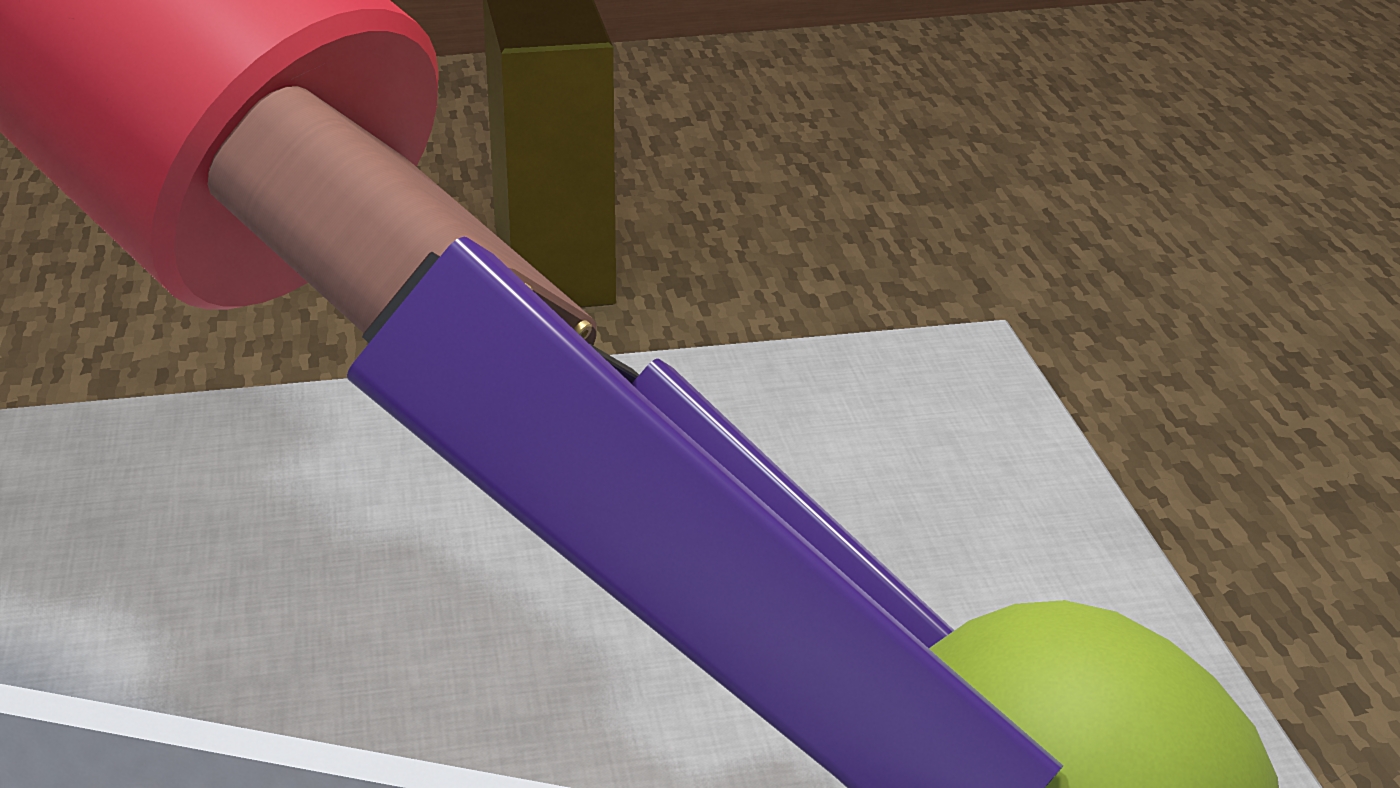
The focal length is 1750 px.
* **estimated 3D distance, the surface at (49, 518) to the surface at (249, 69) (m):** 0.30
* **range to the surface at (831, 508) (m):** 0.58
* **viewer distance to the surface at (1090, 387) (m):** 1.96
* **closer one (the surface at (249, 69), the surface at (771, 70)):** surface at (249, 69)
